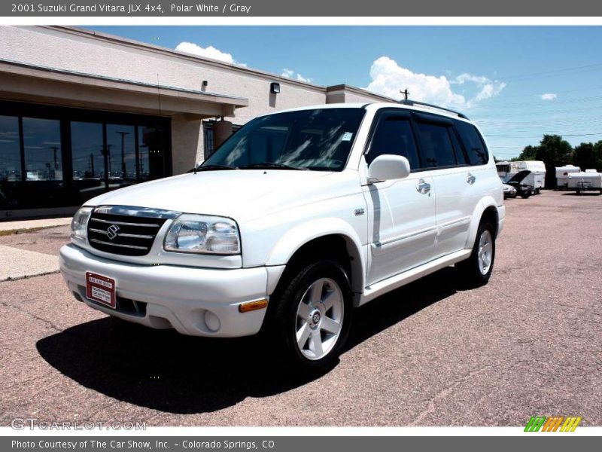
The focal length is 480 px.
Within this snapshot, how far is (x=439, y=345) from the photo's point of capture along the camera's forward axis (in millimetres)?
3898

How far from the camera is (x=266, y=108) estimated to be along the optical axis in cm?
1925

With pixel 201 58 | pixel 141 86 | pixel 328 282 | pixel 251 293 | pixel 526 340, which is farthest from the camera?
pixel 201 58

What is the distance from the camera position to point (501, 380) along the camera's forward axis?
326 cm

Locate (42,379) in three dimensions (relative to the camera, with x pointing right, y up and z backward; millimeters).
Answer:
(-1743, -1032, -3262)

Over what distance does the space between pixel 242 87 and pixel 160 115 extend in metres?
4.01

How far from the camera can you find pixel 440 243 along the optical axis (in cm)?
472

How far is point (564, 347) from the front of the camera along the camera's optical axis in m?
3.84

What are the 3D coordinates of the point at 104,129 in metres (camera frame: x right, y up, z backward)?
(-5.85, 2.87, -14.38)

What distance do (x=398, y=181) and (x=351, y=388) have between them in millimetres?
1777

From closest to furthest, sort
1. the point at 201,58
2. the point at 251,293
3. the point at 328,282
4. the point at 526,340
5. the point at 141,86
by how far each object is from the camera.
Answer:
the point at 251,293
the point at 328,282
the point at 526,340
the point at 141,86
the point at 201,58

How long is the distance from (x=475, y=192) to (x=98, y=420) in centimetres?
435

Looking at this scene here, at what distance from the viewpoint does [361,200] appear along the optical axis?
11.8ft

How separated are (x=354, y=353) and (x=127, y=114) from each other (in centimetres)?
1324

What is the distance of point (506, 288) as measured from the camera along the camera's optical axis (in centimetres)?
573

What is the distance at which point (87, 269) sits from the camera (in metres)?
3.19

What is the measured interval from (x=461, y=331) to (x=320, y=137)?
209cm

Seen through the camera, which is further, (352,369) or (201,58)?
(201,58)

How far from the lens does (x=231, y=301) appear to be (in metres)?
2.71

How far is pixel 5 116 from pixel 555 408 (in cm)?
1362

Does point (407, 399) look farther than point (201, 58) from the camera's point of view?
No

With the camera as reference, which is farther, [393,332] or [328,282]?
[393,332]

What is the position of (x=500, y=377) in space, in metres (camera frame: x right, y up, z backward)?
(1.36, -1.03, -3.30)
